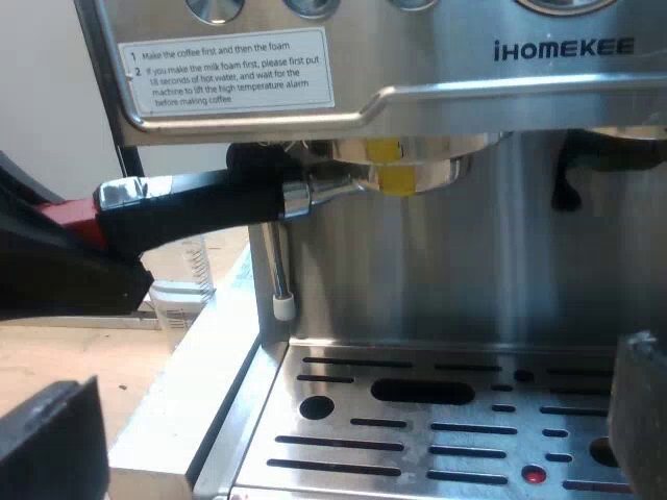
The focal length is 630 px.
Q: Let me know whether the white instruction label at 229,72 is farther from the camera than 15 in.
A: no
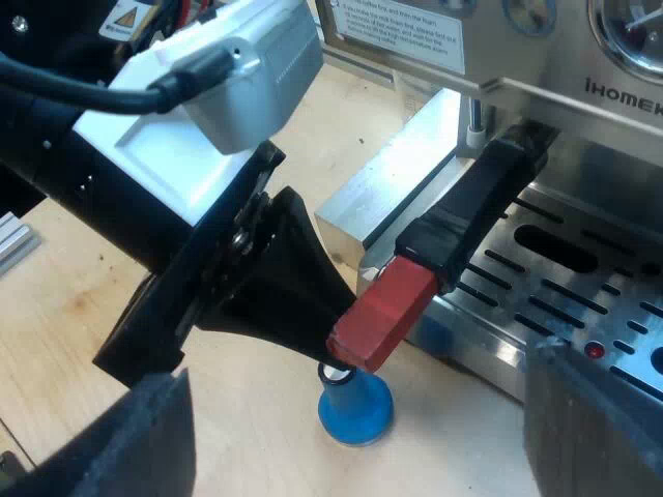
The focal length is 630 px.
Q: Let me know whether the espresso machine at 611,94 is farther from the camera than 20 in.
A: no
